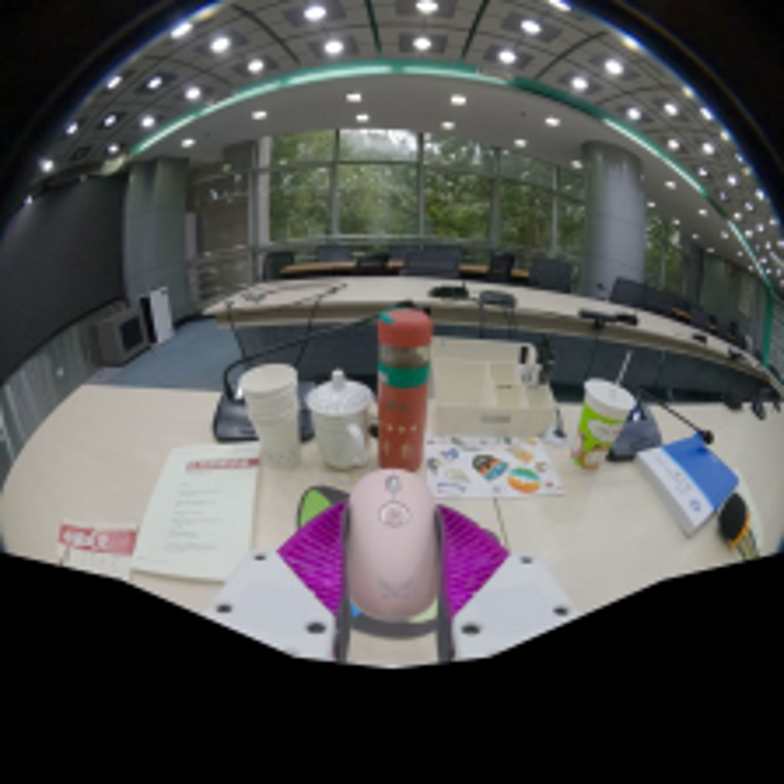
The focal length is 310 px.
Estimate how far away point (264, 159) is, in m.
3.54
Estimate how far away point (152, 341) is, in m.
3.19
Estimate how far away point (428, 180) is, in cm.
404.2
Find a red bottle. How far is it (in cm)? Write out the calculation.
Position in the image: (404, 337)
Opposite edges: (379, 390), (425, 390)
Span in the image = 425 − 379 = 46 px
Actual span ≈ 5.5 cm
Distance = focal length × actual span / span in the image = 310 × 5.5 / 46 = 37.1 cm
